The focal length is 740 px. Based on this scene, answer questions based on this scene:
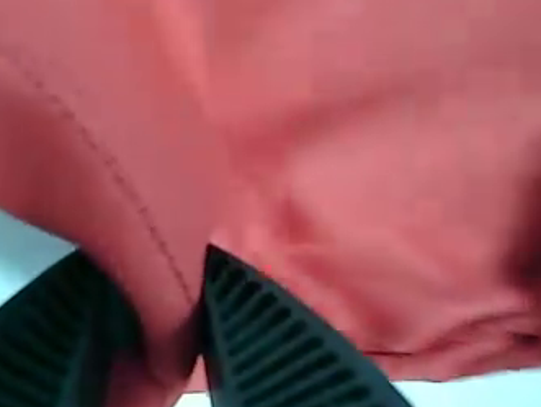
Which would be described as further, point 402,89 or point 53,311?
point 402,89

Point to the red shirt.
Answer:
(337, 67)

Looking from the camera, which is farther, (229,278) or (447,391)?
(447,391)

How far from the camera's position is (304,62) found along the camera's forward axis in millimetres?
169

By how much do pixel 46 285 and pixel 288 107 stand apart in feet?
0.268

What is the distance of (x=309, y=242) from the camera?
190mm

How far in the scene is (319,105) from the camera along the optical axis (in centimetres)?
17.4

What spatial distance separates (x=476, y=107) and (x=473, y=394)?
101mm

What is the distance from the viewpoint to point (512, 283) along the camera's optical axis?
20.4 cm

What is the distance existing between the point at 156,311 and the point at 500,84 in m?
0.101

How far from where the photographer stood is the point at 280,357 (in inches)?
3.99

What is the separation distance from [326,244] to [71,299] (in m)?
0.092

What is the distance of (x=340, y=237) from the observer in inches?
7.45

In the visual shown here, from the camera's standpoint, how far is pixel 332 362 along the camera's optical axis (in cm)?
10.0

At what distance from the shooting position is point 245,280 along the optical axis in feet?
0.390

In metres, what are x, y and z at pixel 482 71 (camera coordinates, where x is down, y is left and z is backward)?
(-0.031, -0.049, -0.175)

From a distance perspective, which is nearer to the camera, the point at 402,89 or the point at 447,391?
the point at 402,89

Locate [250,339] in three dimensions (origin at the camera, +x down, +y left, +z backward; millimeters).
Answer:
(19, 3, -106)
